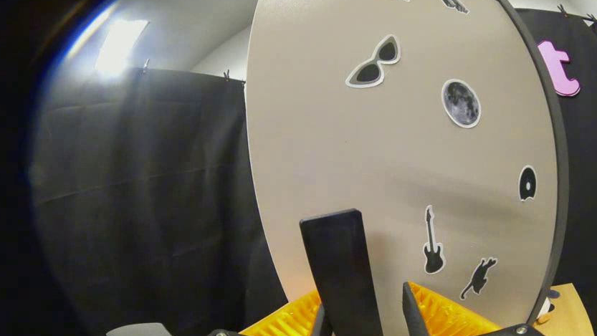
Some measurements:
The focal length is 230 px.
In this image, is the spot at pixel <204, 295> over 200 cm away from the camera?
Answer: no
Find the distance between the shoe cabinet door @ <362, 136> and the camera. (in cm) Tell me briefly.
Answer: Around 13.3 cm.
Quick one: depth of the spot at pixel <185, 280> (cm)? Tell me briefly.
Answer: Estimated at 85.9 cm.
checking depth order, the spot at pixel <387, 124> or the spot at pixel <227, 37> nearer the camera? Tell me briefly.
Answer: Should be the spot at pixel <387, 124>.
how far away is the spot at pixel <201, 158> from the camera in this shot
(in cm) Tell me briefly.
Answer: About 107.9 cm.
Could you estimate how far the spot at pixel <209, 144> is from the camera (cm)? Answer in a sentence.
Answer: The camera is 111.9 cm from the spot at pixel <209, 144>.
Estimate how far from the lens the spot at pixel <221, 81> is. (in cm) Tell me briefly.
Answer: Looks like 122.8 cm.
